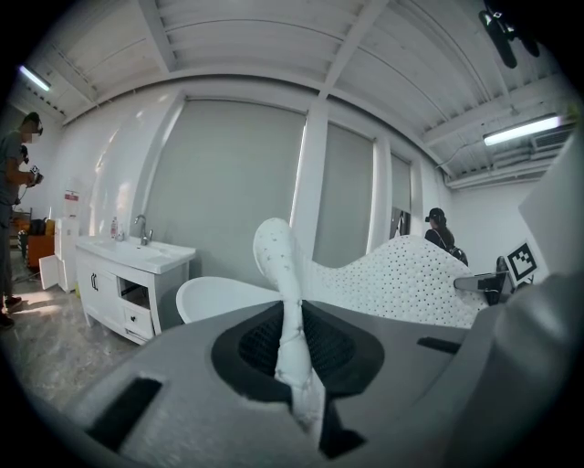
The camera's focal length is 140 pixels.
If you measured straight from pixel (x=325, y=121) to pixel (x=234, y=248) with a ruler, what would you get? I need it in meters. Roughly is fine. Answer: 1.7 m
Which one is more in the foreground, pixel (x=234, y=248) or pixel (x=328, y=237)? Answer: pixel (x=234, y=248)
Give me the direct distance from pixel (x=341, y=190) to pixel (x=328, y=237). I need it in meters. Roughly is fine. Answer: 0.6 m
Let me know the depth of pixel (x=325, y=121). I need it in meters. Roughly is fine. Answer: 1.3 m
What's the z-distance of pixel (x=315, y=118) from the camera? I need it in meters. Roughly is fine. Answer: 1.3 m
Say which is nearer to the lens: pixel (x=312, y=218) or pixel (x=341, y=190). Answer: pixel (x=312, y=218)
